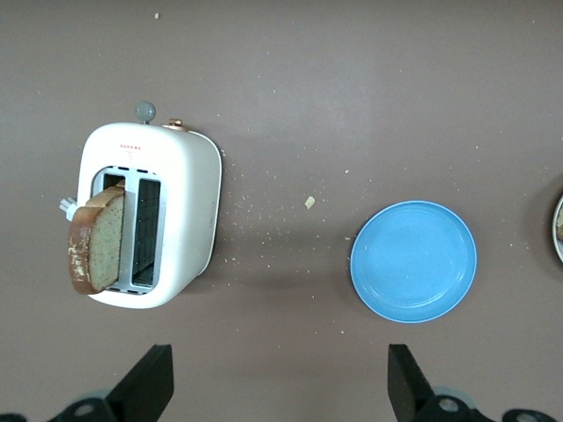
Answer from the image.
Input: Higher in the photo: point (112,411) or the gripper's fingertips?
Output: the gripper's fingertips
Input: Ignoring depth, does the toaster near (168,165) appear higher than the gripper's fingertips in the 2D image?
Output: yes
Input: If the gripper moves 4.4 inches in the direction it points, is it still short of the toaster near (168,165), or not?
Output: yes
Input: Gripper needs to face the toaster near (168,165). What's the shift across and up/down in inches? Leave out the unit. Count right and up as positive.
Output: -5.7, +3.7
